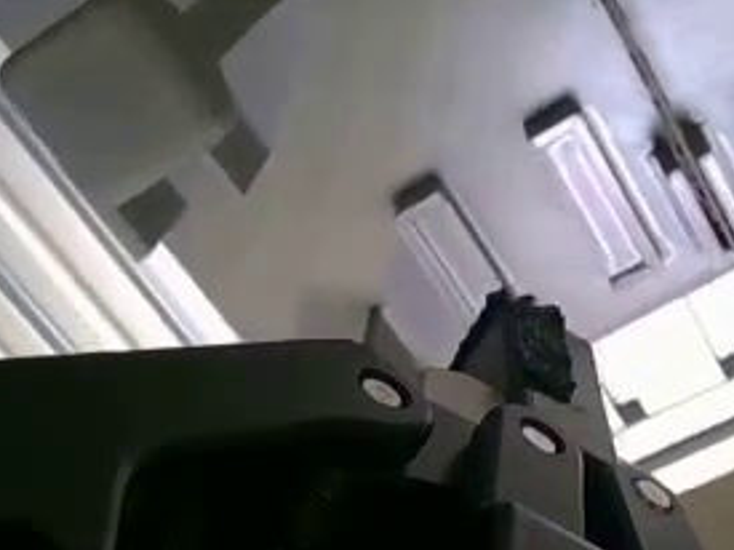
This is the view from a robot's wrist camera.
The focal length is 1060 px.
(1) The spot at pixel (695,353) — depth, in inches? Just the number.
Solution: 13.8
(2) Would the spot at pixel (46,270) be more than 7 inches from the camera in this shot?
Solution: Yes
(3) How much distance separates the camera from the spot at pixel (513,73), in inches? Just the number.
Solution: 12.3
(4) Which is nearer to us in this shot, the spot at pixel (214,84) or the spot at pixel (697,233)?
Solution: spot at pixel (214,84)
(5) Give an estimate of the distance between the spot at pixel (377,479) and the spot at pixel (695,353). Answer in inches. Just the number.
Solution: 10.7
(6) Give the depth of the spot at pixel (377,479) relative to the camera. Answer in inches. Just the number.
Solution: 4.1
